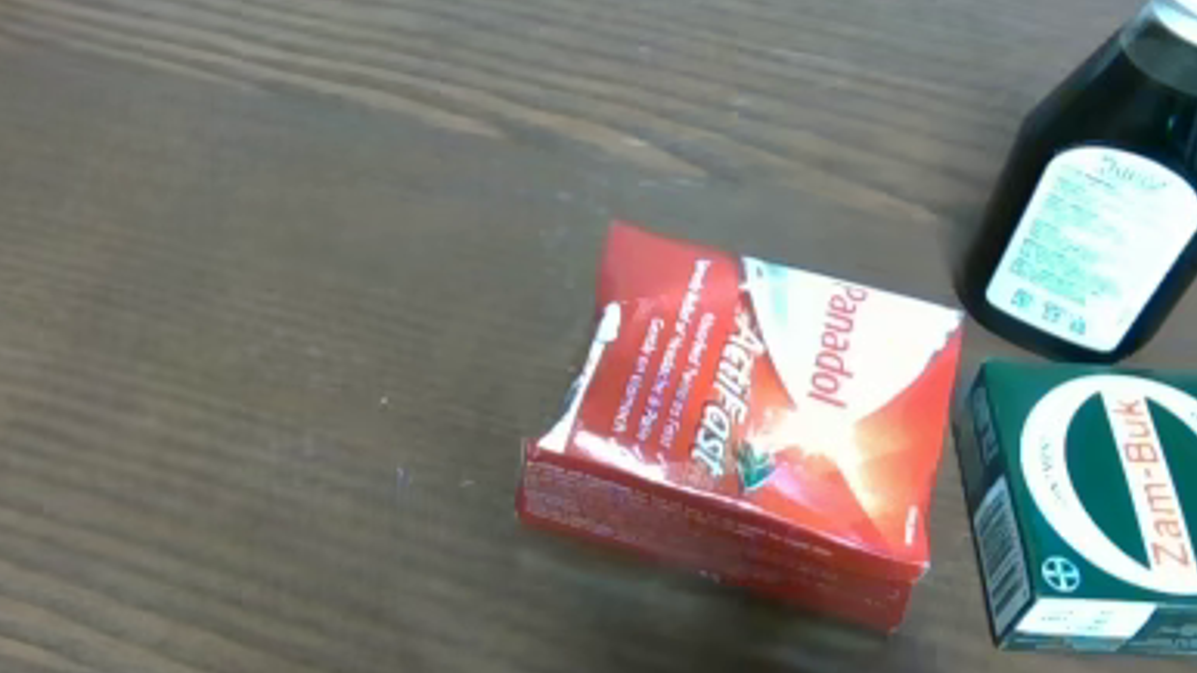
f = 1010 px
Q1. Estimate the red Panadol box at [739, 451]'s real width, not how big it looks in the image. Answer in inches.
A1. 3.0 inches

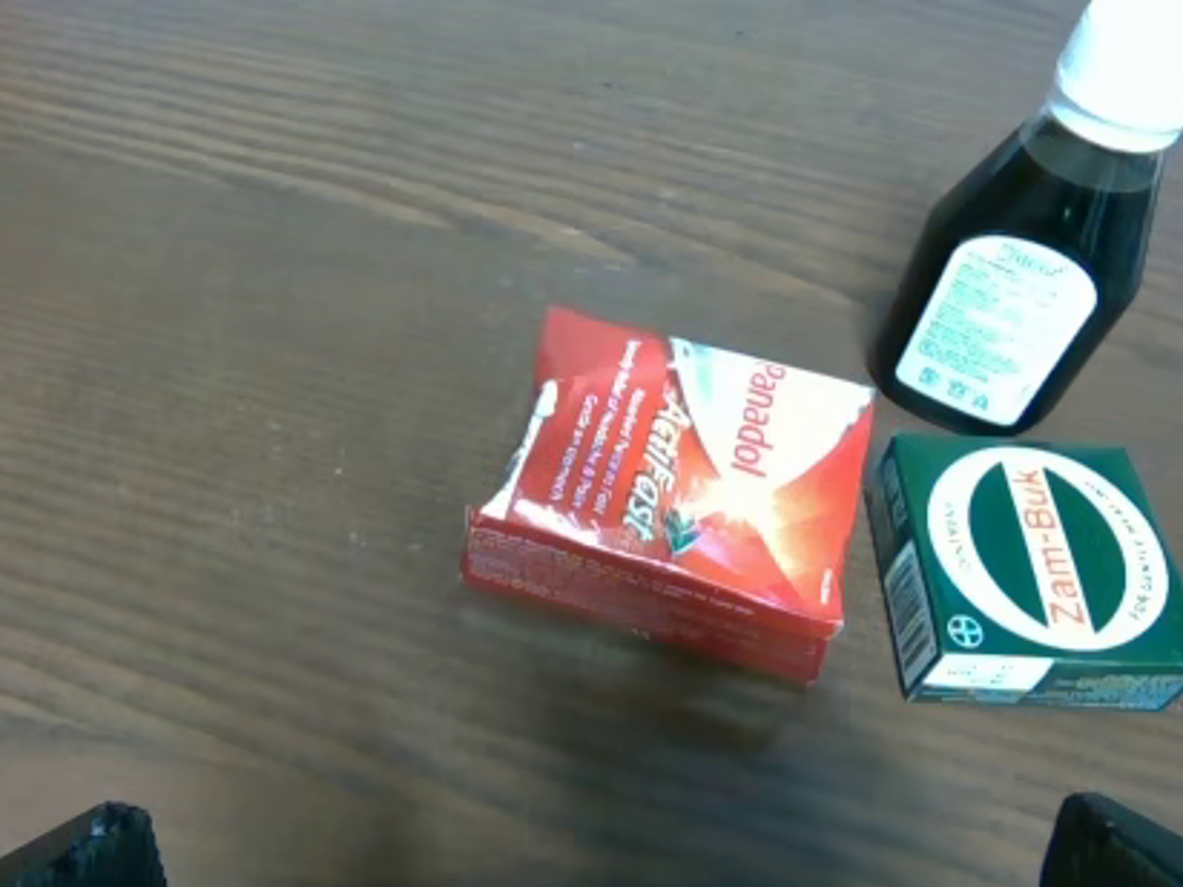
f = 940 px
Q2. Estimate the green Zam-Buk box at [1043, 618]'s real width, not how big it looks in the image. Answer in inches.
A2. 2.6 inches

